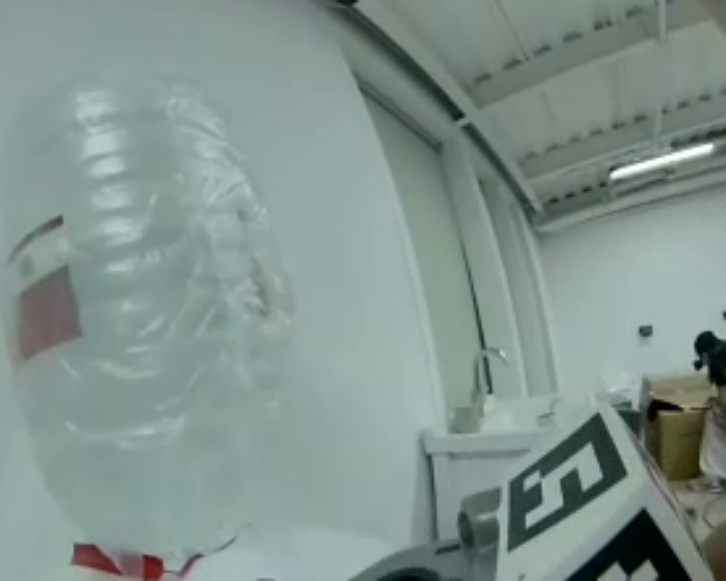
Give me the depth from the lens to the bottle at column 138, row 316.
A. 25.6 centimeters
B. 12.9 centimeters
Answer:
A
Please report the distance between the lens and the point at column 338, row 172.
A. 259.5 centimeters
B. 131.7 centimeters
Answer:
B
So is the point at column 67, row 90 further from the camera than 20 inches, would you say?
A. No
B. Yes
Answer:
A
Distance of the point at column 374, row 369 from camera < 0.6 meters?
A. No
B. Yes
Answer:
A
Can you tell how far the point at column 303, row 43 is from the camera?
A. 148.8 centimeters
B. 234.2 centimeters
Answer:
A
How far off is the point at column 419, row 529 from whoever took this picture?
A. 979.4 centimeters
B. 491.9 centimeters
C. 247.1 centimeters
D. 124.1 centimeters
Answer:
D
